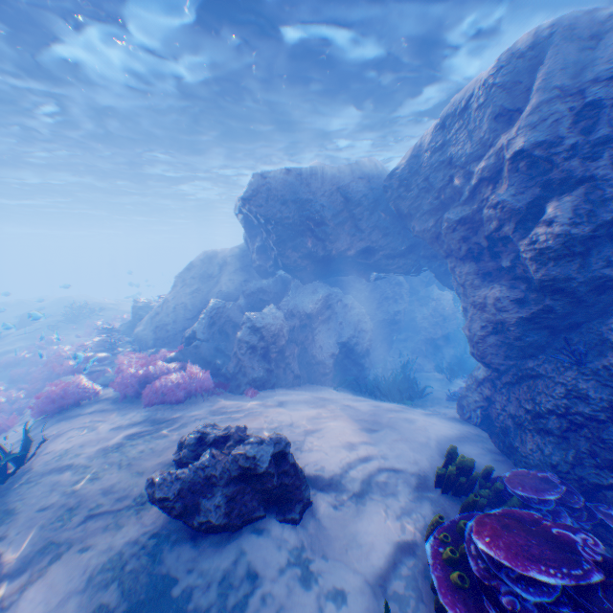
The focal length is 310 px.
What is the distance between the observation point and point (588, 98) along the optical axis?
520 cm

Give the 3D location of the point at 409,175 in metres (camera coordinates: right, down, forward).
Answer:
(3.02, -3.83, 8.98)

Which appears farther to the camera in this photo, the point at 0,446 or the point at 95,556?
the point at 0,446

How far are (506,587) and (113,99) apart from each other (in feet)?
60.6

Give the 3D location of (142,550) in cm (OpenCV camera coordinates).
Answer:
(-199, 296, 372)

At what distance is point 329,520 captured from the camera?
4297 mm

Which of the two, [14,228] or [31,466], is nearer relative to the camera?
[31,466]

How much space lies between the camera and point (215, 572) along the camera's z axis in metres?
3.53

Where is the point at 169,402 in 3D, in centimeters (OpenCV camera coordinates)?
(-353, 247, 788)

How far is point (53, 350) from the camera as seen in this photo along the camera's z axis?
17.1 meters

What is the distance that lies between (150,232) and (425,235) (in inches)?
2442

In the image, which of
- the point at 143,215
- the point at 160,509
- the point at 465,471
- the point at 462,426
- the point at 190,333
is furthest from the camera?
the point at 143,215

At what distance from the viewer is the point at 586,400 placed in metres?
5.20

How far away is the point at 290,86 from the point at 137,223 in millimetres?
44058

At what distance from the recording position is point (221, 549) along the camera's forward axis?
3.75 meters

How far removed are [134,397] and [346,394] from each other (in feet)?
20.4

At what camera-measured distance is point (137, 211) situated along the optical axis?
125 feet

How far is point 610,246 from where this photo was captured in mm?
5418

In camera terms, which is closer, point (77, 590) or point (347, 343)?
point (77, 590)

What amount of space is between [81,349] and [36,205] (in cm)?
2776

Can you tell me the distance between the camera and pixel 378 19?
9.25 metres

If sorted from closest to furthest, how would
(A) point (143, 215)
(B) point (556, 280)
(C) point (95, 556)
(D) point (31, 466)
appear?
(C) point (95, 556), (B) point (556, 280), (D) point (31, 466), (A) point (143, 215)

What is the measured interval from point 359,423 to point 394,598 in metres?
3.15
